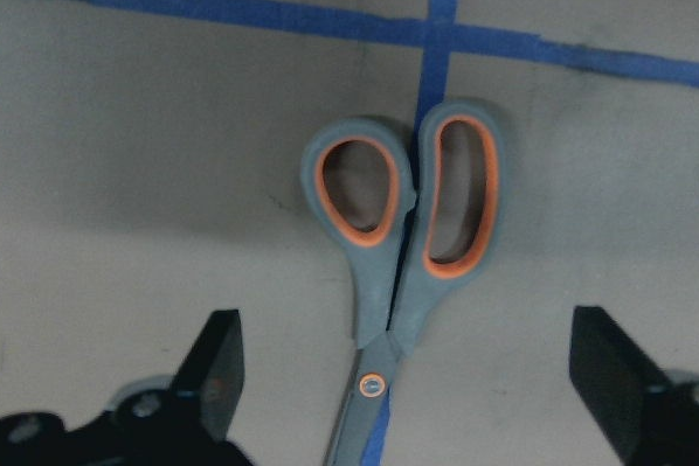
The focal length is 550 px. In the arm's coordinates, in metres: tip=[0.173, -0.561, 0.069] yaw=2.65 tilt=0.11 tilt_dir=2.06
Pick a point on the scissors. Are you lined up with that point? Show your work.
Scissors: at (387, 328)
Going straight down, the gripper lands at: (387, 249)
Error right in the image ≈ 0.000 m
Error up in the image ≈ -0.035 m
Image right, in the arm's axes = (cos(yaw), sin(yaw)) = (cos(2.65), sin(2.65)) = (-0.882, 0.472)
Image up, in the arm's axes = (-sin(yaw), cos(yaw)) = (-0.472, -0.882)
Move = error right · image right + error up · image up = 0.000 · (-0.882, 0.472) + (-0.035) · (-0.472, -0.882) = (0.017, 0.031) m
Goal = tip + move = (0.173, -0.561) + (0.017, 0.031) = (0.190, -0.530) m
Distance to move = √(0.017² + 0.031²) = 0.035 m
Lined up (within 0.02 m)? 0.035 ≥ 0.02, so no
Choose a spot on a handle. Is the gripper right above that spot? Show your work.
Handle: at (426, 279)
Going straight down, the gripper lands at: (387, 249)
Error right in the image ≈ 0.015 m
Error up in the image ≈ -0.013 m
Image right, in the arm's axes = (cos(yaw), sin(yaw)) = (cos(2.65), sin(2.65)) = (-0.882, 0.472)
Image up, in the arm's axes = (-sin(yaw), cos(yaw)) = (-0.472, -0.882)
Move = error right · image right + error up · image up = 0.015 · (-0.882, 0.472) + (-0.013) · (-0.472, -0.882) = (-0.007, 0.019) m
Goal = tip + move = (0.173, -0.561) + (-0.007, 0.019) = (0.166, -0.542) m
Distance to move = √((-0.007)² + 0.019²) = 0.02025 m
Lined up (within 0.02 m)? 0.02025 ≥ 0.02, so no
